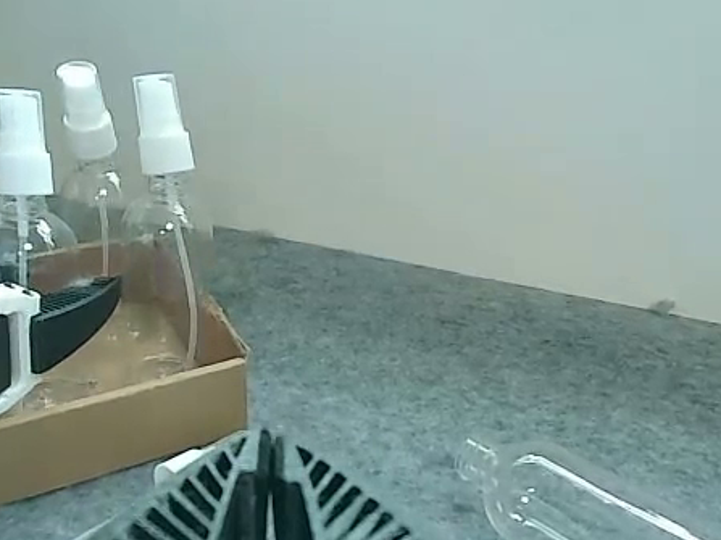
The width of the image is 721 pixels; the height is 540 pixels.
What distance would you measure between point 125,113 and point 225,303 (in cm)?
18.5

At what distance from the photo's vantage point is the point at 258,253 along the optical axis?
501mm

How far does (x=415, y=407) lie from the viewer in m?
0.35

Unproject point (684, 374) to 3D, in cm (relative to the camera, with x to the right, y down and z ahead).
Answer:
(17.0, 5.5, 39.0)

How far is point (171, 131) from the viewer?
313mm

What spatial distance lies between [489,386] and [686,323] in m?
0.14

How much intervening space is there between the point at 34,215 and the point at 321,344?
166 millimetres

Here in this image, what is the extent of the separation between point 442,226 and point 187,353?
0.19m

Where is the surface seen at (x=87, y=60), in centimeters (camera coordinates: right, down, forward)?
(-19.4, -14.9, 52.0)

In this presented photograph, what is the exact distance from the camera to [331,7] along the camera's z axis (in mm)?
442

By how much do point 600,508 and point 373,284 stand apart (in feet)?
0.68

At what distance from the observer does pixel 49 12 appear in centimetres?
51.4

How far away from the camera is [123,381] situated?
35.7 cm

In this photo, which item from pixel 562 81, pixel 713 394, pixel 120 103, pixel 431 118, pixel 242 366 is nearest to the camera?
pixel 242 366

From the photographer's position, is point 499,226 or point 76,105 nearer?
point 76,105

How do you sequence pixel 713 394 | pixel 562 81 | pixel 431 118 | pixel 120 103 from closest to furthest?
1. pixel 713 394
2. pixel 562 81
3. pixel 431 118
4. pixel 120 103

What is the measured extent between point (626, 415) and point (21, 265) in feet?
0.94

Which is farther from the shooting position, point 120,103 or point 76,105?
point 120,103

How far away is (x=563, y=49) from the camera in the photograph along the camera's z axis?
40.7cm

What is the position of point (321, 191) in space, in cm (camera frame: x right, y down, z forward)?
(-2.6, -5.4, 49.7)

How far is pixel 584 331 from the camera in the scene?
1.394 ft

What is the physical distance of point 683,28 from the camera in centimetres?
38.3
